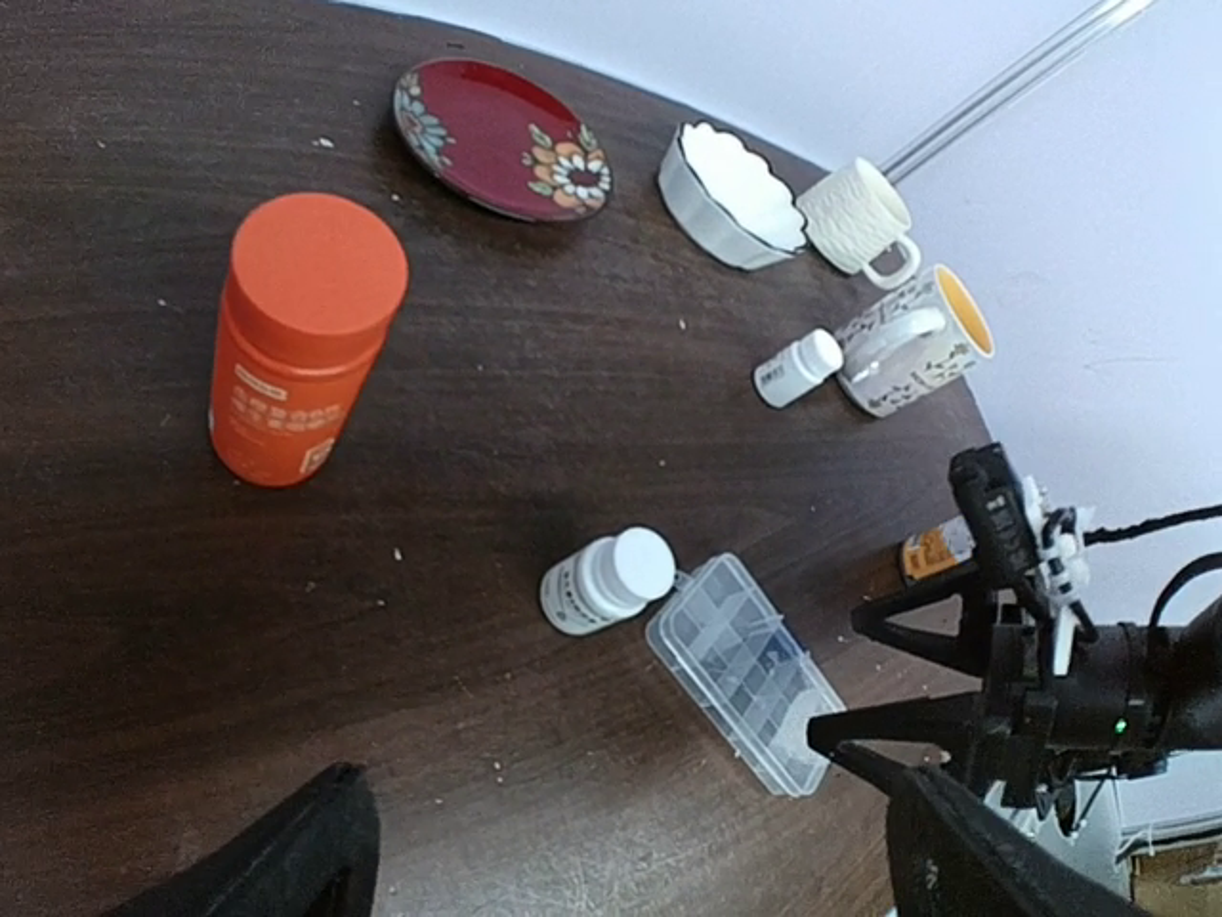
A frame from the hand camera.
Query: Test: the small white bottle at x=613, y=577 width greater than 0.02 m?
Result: Yes.
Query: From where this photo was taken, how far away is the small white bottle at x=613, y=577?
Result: 24 cm.
